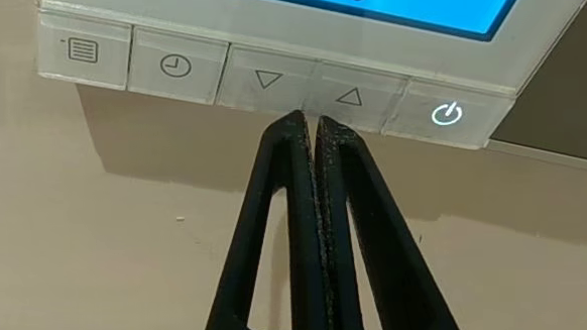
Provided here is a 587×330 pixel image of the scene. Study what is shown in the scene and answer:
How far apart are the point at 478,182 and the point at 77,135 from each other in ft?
0.319

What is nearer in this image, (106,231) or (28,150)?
(28,150)

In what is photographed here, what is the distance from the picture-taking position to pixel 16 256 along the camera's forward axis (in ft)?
0.602

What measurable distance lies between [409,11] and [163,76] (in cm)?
4.3

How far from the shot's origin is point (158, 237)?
0.178 m

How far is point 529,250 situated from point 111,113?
4.68 inches

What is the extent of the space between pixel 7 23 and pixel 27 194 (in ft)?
0.175

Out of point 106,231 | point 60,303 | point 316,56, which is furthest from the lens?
point 60,303

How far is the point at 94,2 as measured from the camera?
102 mm

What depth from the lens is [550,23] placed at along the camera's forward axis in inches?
4.26

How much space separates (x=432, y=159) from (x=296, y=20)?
6.4cm

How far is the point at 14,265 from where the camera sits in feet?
0.614

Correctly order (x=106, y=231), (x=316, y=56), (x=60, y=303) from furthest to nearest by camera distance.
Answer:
1. (x=60, y=303)
2. (x=106, y=231)
3. (x=316, y=56)

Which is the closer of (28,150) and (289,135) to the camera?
(289,135)

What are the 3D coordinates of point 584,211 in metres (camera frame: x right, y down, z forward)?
(0.075, 0.012, 0.173)

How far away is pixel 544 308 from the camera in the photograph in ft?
0.684

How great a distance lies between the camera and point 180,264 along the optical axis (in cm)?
18.8

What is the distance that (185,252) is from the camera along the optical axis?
184 mm

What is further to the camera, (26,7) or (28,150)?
(28,150)

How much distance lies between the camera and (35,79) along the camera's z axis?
136mm

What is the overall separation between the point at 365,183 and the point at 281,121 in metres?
0.022

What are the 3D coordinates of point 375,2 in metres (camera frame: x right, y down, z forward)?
(0.013, -0.026, 0.105)

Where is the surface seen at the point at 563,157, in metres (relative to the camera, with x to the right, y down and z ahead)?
(0.054, -0.001, 0.135)
